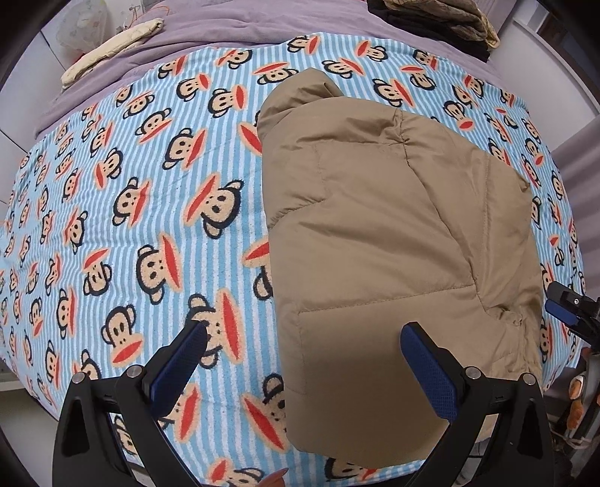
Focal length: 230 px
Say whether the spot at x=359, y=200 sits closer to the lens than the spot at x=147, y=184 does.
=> Yes
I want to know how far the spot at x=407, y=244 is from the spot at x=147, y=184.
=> 337 mm
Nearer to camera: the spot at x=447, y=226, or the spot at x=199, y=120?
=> The spot at x=447, y=226
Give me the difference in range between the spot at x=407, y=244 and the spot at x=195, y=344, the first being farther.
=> 42 mm
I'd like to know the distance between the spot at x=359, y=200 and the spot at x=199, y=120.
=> 319 mm
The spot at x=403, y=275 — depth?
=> 132 mm
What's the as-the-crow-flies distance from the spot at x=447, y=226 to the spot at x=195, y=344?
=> 168 mm
